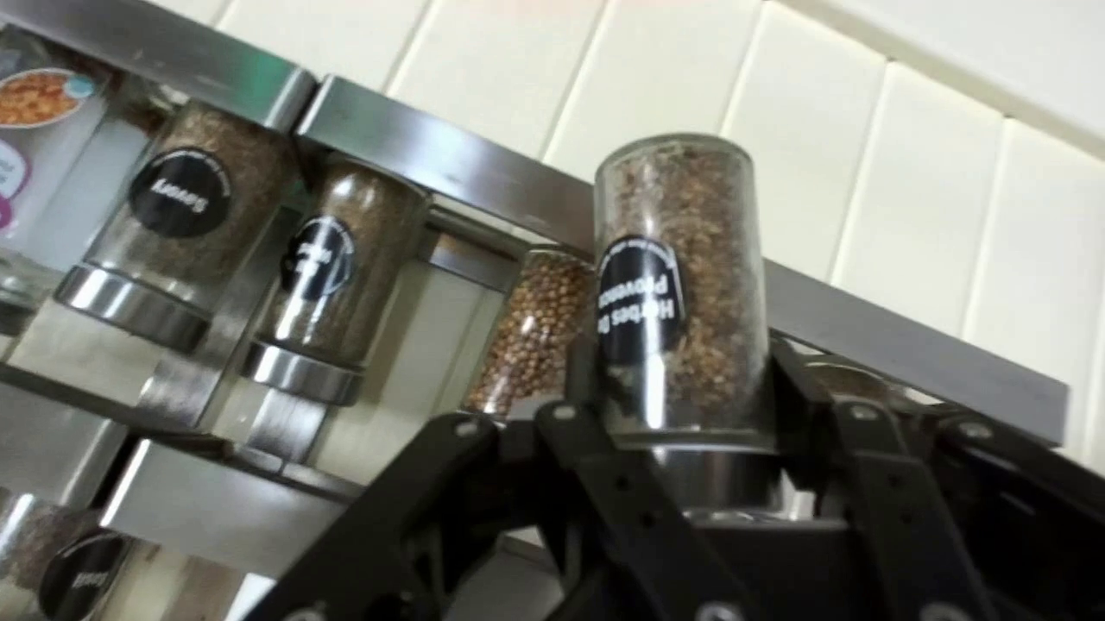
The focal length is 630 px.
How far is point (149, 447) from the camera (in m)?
0.181
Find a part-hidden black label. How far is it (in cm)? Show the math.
Location: (639, 316)
Opposite edges: (640, 236), (640, 361)
Apparent span = 361 - 236 = 125 px
Real span: about 3.0 cm
Depth = focal length * real span / apparent span = 630 * 3.0 / 125 = 15.1 cm
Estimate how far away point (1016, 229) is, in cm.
36.6
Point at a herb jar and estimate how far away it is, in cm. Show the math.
Location: (680, 322)
Opposite edges: (680, 134), (683, 428)
Apparent span = sqrt((683 - 680)^2 + (428 - 134)^2) = 294 px
Real span: about 7.0 cm
Depth = focal length * real span / apparent span = 630 * 7.0 / 294 = 15.0 cm
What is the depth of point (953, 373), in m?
0.246
